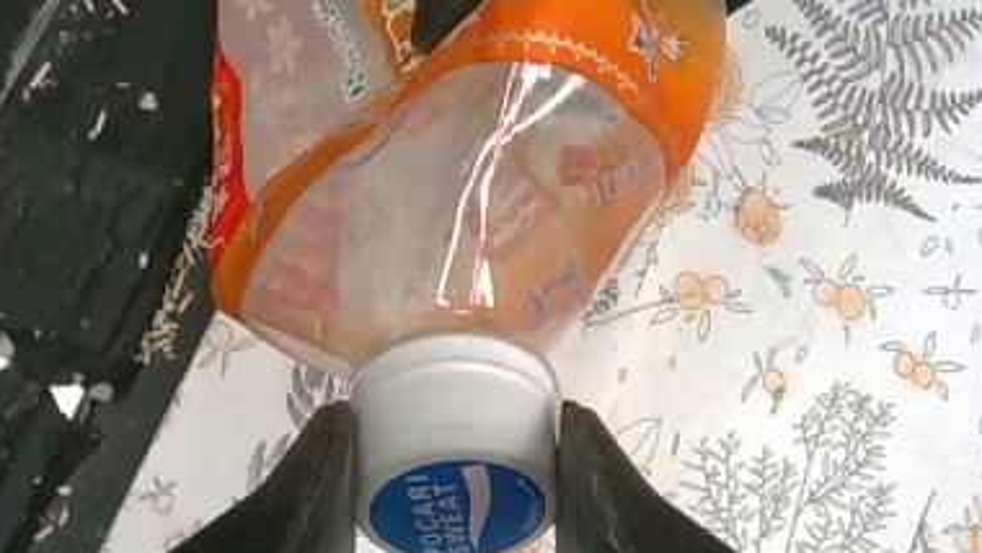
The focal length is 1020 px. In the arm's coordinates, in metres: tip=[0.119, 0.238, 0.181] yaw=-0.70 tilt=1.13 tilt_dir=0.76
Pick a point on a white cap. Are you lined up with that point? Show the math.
White cap: pixel (458, 406)
Spot straight below the gripper: (464, 431)
Error right in the picture ≈ -0.004 m
Error up in the picture ≈ 0.002 m
Picture right, in the arm's axes = (cos(yaw), sin(yaw)) = (cos(-0.70), sin(-0.70)) = (0.765, -0.644)
Picture up, in the arm's axes = (-sin(yaw), cos(yaw)) = (0.644, 0.765)
Move = error right × picture right + error up × picture up = -0.004 × (0.765, -0.644) + 0.002 × (0.644, 0.765) = (-0.002, 0.004) m
Target = tip + move = (0.119, 0.238) + (-0.002, 0.004) = (0.117, 0.242) m
Length of the move = √((-0.002)² + 0.004²) = 0.004 m
Lined up (within 0.02 m)? 0.004 < 0.02, so yes
